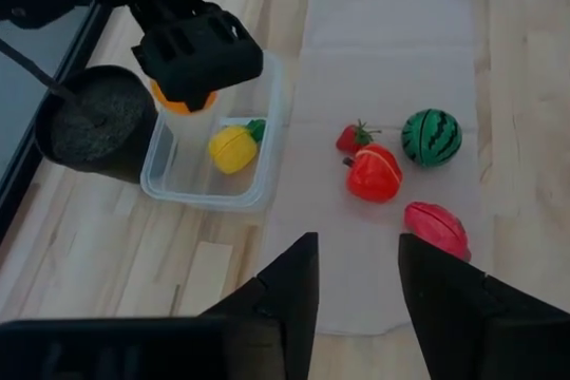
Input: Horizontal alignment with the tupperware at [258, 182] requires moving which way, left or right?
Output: left
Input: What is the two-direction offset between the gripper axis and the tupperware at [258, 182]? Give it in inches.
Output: left by 3.1 inches / down by 1.8 inches
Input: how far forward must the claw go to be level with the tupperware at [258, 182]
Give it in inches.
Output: 8.2 inches
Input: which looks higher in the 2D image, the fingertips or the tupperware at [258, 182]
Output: the tupperware at [258, 182]
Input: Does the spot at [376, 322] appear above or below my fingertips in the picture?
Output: below
